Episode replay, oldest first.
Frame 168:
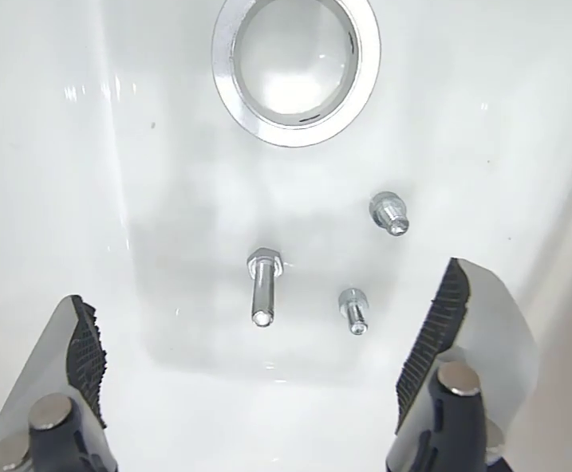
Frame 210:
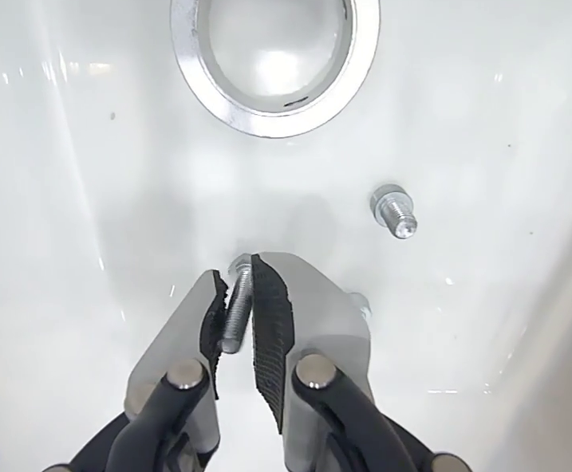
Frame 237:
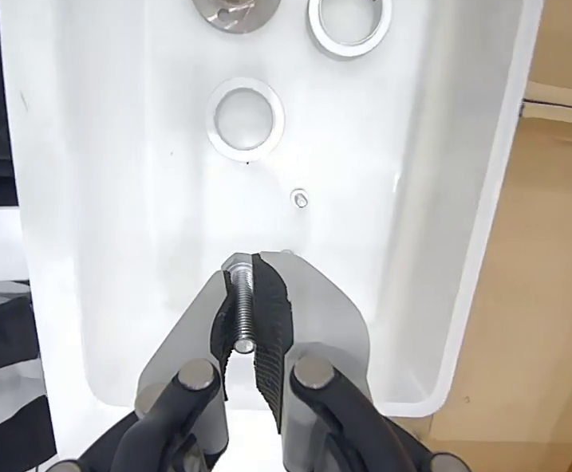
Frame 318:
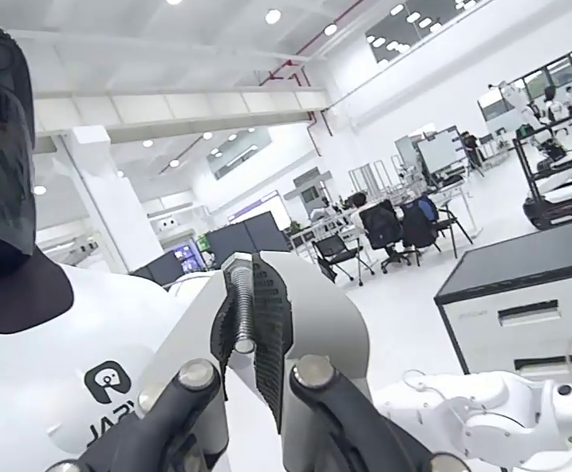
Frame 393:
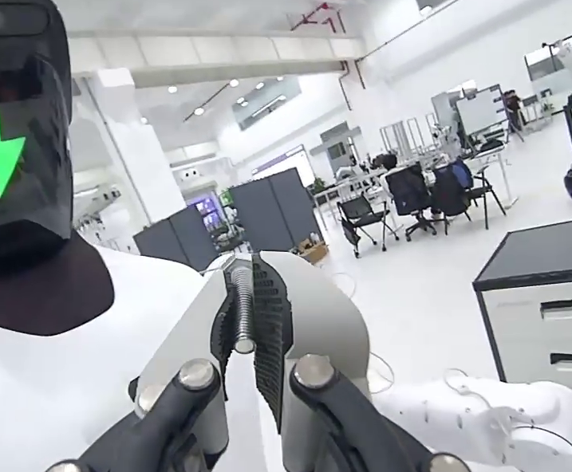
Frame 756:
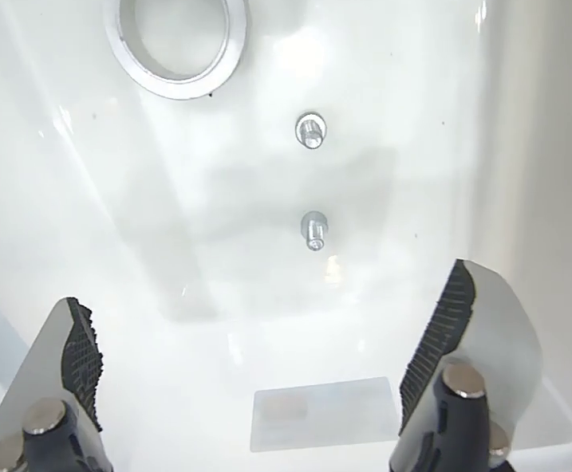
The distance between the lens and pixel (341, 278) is 20.0 cm.
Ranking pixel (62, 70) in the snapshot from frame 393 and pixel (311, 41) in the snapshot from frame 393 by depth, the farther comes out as pixel (311, 41) in the snapshot from frame 393.
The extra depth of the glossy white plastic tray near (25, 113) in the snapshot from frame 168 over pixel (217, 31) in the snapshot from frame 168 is 2.1 cm.
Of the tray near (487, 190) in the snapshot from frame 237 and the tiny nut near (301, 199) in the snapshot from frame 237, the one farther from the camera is the tiny nut.
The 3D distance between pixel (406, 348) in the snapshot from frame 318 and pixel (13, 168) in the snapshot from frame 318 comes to 247.1 cm.
